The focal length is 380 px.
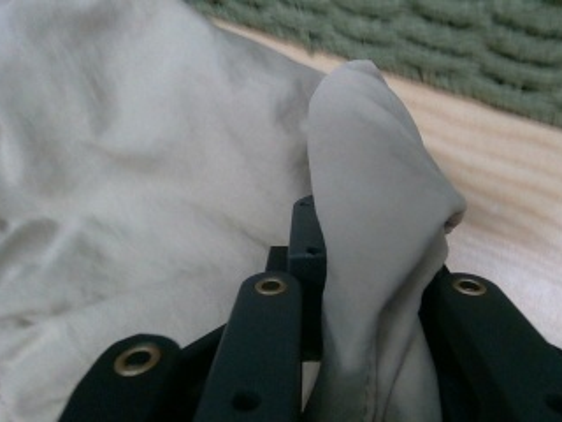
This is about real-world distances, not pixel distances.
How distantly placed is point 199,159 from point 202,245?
0.083 ft

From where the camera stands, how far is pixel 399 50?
0.442 ft

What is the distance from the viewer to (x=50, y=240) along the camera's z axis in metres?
0.113

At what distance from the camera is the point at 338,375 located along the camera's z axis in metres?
0.067

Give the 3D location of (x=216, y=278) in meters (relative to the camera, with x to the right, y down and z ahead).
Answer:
(-0.017, 0.018, 0.104)

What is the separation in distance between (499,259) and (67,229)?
0.128 meters

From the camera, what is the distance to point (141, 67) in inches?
4.91

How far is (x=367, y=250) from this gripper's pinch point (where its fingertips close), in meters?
0.041

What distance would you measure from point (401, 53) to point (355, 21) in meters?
0.020

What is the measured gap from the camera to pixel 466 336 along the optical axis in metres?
0.057

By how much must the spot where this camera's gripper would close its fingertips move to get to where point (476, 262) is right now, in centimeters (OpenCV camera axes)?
(4.3, 1.0, 0.2)

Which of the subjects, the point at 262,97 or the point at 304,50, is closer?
the point at 262,97

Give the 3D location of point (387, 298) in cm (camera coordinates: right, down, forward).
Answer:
(1.9, 1.6, 6.7)

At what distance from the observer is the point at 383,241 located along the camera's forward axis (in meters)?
0.070

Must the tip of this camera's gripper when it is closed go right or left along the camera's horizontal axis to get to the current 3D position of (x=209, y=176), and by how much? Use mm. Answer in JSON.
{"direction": "left", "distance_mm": 38}

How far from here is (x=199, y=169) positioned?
113 mm

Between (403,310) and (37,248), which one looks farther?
(37,248)

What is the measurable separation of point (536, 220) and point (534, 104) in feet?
0.132

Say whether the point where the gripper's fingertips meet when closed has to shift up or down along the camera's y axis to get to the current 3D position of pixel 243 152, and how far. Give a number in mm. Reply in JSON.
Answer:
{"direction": "up", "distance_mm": 23}

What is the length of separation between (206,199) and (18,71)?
83 mm

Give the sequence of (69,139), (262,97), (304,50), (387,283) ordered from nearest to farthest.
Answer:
(387,283) < (262,97) < (69,139) < (304,50)

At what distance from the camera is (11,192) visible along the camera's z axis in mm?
125

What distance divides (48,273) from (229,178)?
0.053 m

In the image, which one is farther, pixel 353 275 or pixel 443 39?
pixel 443 39

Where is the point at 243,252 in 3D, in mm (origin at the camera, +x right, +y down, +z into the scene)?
(-10, 11, 105)

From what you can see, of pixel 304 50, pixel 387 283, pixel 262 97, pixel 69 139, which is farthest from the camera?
pixel 304 50

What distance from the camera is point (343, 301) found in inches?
2.74
